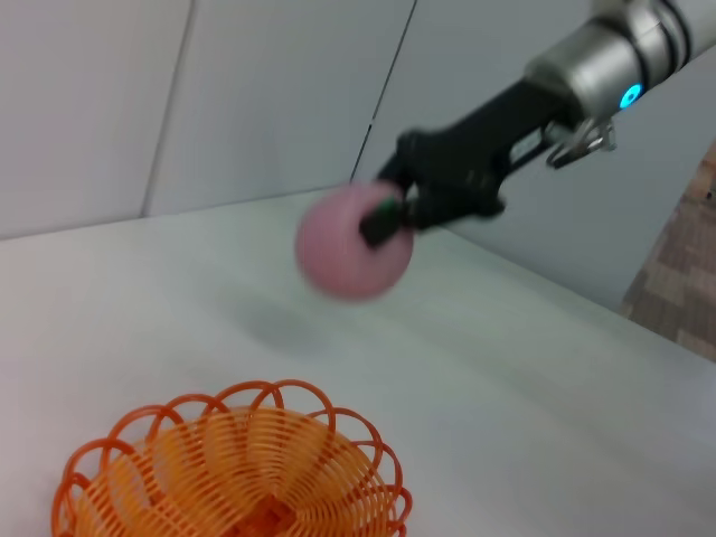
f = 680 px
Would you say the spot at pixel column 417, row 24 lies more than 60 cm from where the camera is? yes
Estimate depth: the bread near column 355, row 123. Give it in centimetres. not in this picture
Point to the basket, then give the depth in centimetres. column 229, row 470, 32.3 cm
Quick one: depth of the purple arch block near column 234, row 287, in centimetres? not found
